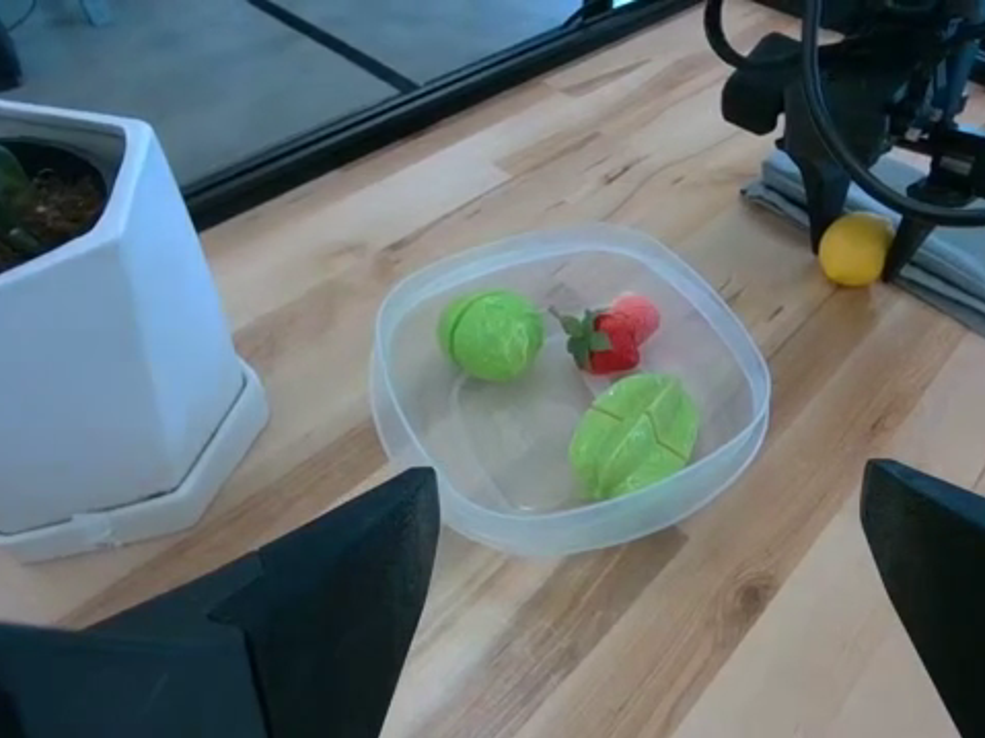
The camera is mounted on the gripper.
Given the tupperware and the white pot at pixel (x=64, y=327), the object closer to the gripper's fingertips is the tupperware.
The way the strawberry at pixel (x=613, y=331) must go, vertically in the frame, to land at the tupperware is down.
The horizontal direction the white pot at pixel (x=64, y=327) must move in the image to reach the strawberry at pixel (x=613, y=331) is right.
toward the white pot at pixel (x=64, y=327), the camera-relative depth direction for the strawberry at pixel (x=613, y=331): closer
